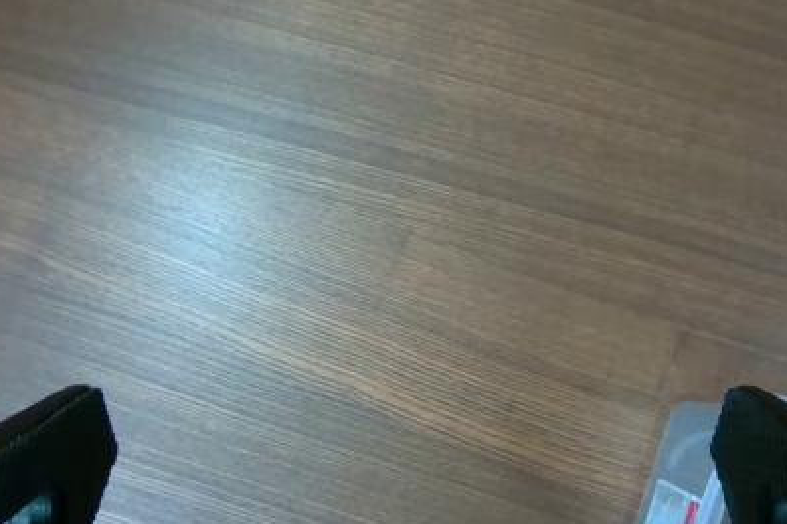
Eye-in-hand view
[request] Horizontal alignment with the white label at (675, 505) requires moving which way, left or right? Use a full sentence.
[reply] Aligning the TCP with the white label at (675, 505) requires a shift to the right.
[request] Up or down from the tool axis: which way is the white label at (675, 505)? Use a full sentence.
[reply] In the gripper's own frame, the vertical direction toward the white label at (675, 505) is down.
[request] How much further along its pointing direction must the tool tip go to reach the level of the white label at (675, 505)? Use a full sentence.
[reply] The forward offset of the white label at (675, 505) from the gripper's fingertips along the tool axis is 16 centimeters.
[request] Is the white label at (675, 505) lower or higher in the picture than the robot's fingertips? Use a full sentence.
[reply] In the picture, the white label at (675, 505) appears lower than the robot's fingertips.
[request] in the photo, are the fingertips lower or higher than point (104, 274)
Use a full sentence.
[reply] In the photo, the fingertips appear lower than point (104, 274).
